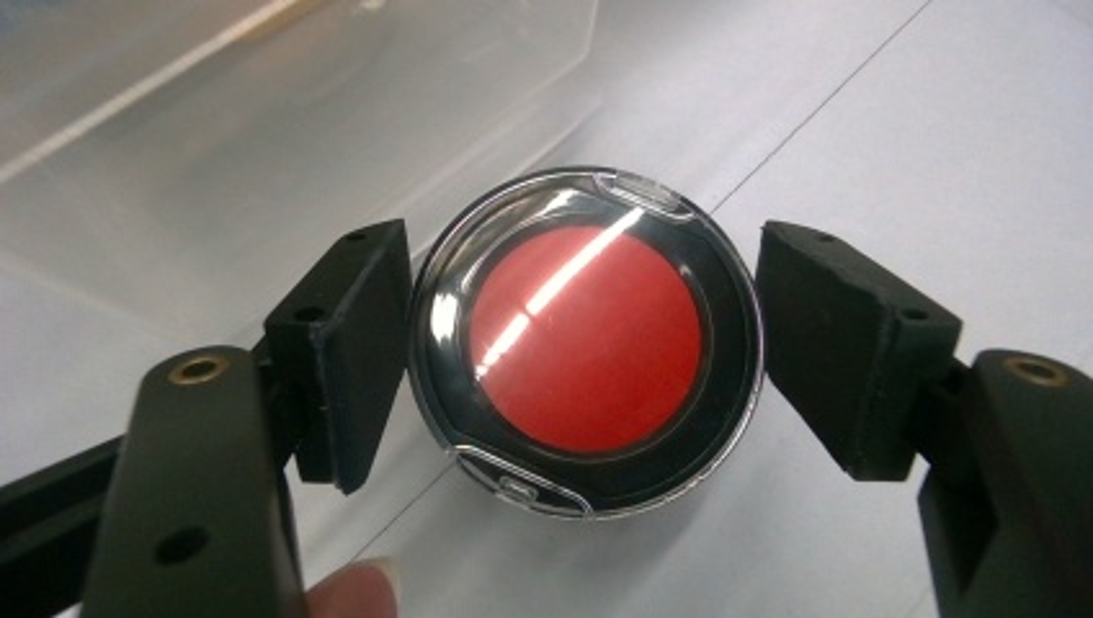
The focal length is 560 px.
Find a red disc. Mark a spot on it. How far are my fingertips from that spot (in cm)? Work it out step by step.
Where the fingertips would meet: at (571, 285), depth ≈ 10.8 cm
Red disc: at (586, 333), depth ≈ 9.0 cm
Forward = object depth − fingertip depth = 9.0 − 10.8 = -1.8 cm
Right of the fingertips ≈ 0.2 cm
Down from the fingertips ≈ 0.9 cm
Straight-line distance = √(forward² + right² + down²) = √((-1.8)² + 0.2² + 0.9²) = 2.0 cm
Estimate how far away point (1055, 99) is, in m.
0.170
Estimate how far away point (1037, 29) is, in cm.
17.9
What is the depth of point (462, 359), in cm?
8.9
